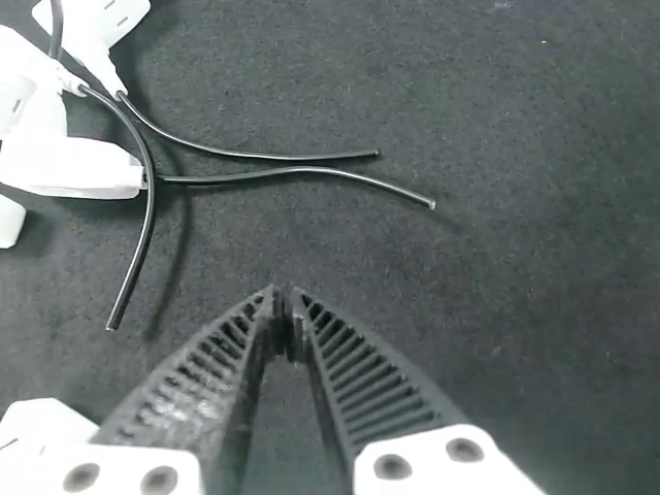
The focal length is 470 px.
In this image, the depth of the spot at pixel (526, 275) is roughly 17.4 cm.
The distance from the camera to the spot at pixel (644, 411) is 15.4 cm.
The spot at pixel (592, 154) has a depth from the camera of 18.4 cm.
